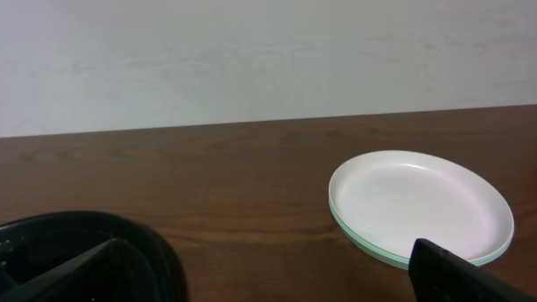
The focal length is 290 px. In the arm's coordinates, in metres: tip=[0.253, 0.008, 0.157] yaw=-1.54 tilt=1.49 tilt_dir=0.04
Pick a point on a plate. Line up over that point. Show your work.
Plate: pixel (406, 195)
Where the gripper would land: below the image
Offset right in the image ≈ 0.161 m
Offset up in the image ≈ 0.229 m
Image right, in the arm's axes = (cos(yaw), sin(yaw)) = (cos(-1.54), sin(-1.54)) = (0.031, -1.000)
Image up, in the arm's axes = (-sin(yaw), cos(yaw)) = (1.000, 0.031)
Move = offset right * image right + offset up * image up = 0.161 * (0.031, -1.000) + 0.229 * (1.000, 0.031) = (0.234, -0.154) m
Target = tip + move = (0.253, 0.008) + (0.234, -0.154) = (0.487, -0.146) m
Length of the move = sqrt(0.234^2 + (-0.154)^2) = 0.280 m
Lined up before moving (within 0.02 m)? 0.280 >= 0.02, so no
